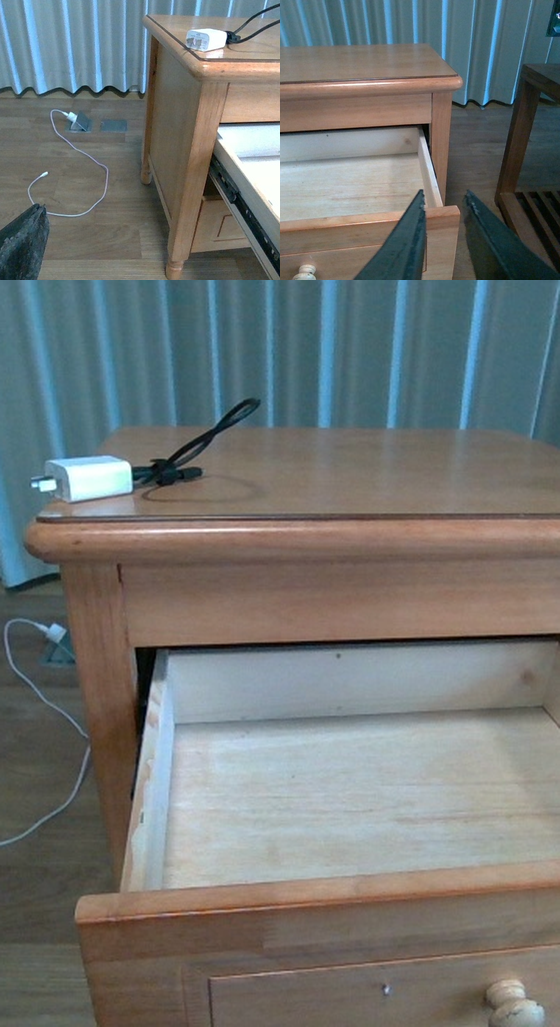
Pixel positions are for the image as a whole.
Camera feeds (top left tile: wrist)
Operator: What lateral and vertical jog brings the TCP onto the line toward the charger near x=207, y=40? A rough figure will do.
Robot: To aim the arm at the charger near x=207, y=40, jog it 9 centimetres right and 1 centimetre up.
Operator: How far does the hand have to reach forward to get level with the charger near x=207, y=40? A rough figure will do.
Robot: Moving straight along its axis, the tool tip reaches the level of the charger near x=207, y=40 after 33 centimetres.
